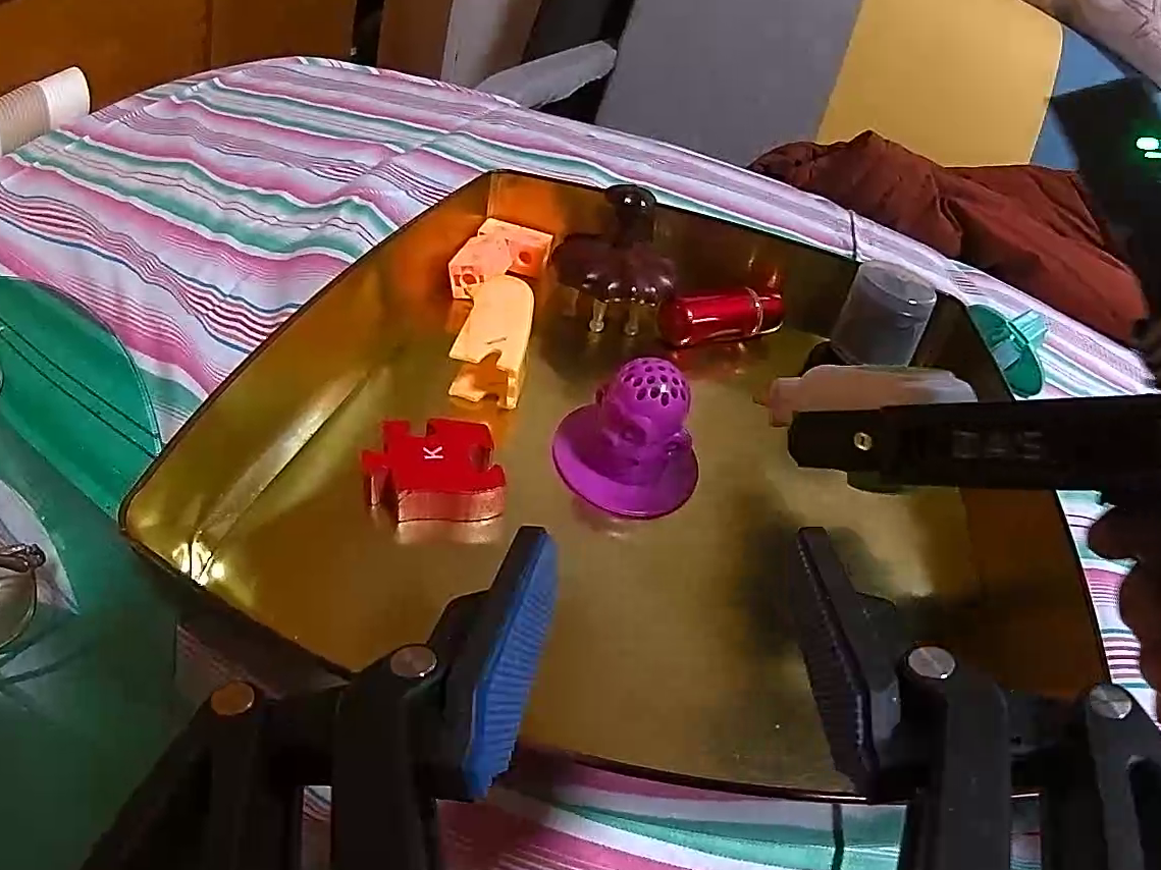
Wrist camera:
If you reflected this image in a mirror held along its bottom edge, would the reflection show the grey cylinder near [884, 311] to the right or left of the purple perforated dome near [629, 438]?
right
Which way should the wrist shift in the image, left or right, to go from hovering above the grey cylinder near [884, 311] to hovering above the purple perforated dome near [629, 438]?
left
